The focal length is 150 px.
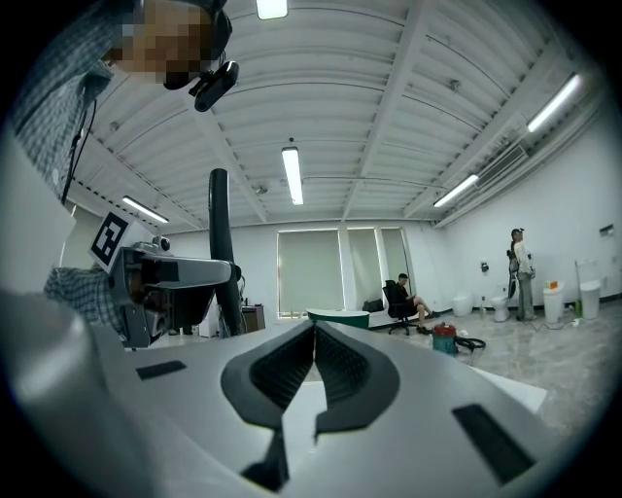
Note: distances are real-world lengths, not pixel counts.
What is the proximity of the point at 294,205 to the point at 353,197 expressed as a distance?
130.2 centimetres

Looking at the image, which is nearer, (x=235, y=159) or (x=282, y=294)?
(x=235, y=159)

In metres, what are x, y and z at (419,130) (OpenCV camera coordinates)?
(1.431, -1.605, 1.412)

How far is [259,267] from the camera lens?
11.341 feet

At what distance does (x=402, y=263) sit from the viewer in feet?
12.09

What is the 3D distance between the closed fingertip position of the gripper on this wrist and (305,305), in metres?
3.49

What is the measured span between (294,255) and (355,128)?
2.87 meters

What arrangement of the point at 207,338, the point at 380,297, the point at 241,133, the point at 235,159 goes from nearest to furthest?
1. the point at 241,133
2. the point at 235,159
3. the point at 207,338
4. the point at 380,297

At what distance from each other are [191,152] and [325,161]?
199.0 cm

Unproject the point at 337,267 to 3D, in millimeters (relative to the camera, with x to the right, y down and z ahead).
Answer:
(580, 483, 3580)

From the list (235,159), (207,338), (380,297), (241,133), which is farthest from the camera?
(380,297)

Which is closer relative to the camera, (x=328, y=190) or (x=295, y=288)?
(x=328, y=190)

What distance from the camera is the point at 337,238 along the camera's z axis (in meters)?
3.77

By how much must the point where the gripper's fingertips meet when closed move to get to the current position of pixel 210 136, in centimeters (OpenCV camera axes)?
(-117.6, -132.8, 110.9)

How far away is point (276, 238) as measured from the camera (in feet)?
12.03

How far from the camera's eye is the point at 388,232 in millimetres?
3894

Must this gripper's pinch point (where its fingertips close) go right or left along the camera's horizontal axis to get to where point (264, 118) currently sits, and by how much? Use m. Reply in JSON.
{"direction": "left", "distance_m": 0.558}

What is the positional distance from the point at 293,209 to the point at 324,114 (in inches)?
88.24

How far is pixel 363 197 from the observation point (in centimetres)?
308.3

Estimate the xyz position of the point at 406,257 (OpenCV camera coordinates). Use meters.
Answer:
(2.604, 0.247, 3.732)

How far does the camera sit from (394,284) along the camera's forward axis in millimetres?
3103

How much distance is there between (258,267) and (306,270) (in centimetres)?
120.2

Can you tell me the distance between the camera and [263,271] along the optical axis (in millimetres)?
3441

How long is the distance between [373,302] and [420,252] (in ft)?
6.57

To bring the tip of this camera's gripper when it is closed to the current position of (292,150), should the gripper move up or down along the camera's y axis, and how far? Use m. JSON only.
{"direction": "up", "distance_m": 1.164}

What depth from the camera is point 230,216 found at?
3.41 metres

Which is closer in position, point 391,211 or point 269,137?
point 269,137
